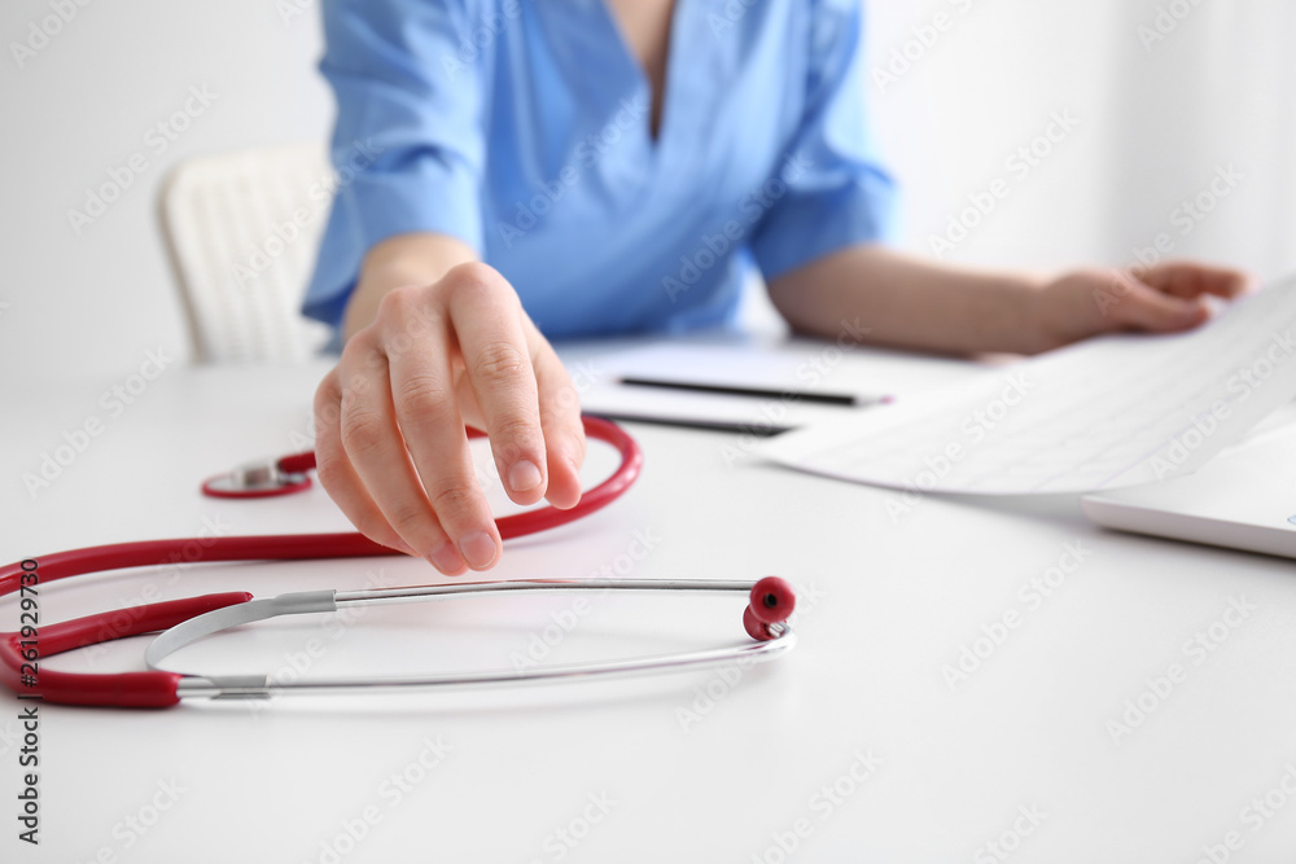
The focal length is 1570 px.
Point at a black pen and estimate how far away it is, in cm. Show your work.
Position in the image: (756, 391)
Opposite edges: (618, 381), (888, 399)
Span in pixels = sqrt((888 - 618)^2 + (399 - 381)^2) = 271 px
Actual span ≈ 14.1 cm
Distance from the camera = focal length * actual span / span in pixels = 1570 * 14.1 / 271 = 81.7 cm
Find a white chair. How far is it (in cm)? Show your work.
Position in the image: (249, 250)
Opposite edges: (244, 362), (252, 149)
Span in pixels = sqrt((252 - 244)^2 + (362 - 149)^2) = 213 px
Actual span ≈ 17.4 cm
Distance from the camera = focal length * actual span / span in pixels = 1570 * 17.4 / 213 = 128.3 cm
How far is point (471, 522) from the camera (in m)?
0.571
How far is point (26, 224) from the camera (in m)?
1.612
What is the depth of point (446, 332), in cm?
62.4
